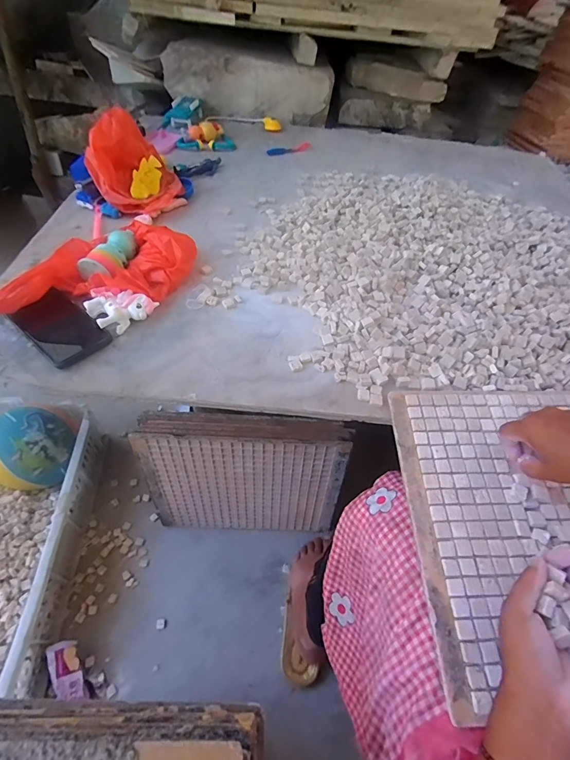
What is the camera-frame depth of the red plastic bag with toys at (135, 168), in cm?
73.2
